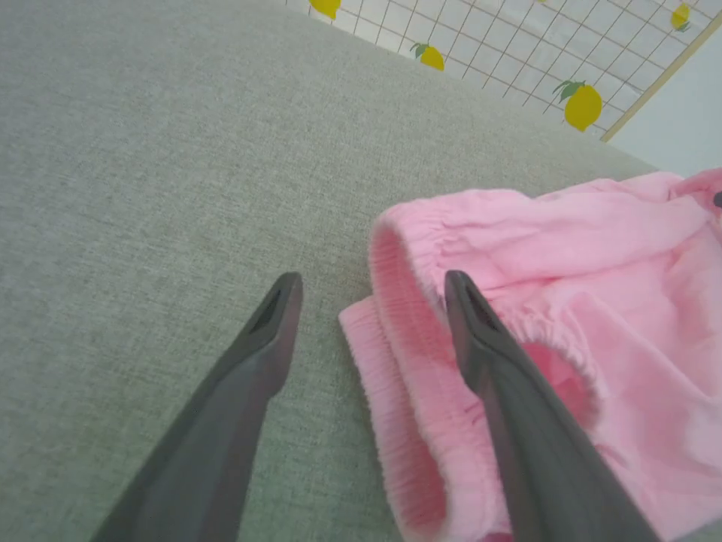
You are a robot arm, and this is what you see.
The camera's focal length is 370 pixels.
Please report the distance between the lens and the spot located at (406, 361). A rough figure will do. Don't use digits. Twelve centimetres
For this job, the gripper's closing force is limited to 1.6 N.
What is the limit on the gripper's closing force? 1.6 N
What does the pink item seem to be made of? Soft fabric
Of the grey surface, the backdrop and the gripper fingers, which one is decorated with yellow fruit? Backdrop
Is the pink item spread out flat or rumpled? It is rumpled and folded over itself.
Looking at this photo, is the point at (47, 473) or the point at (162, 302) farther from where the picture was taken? The point at (162, 302)
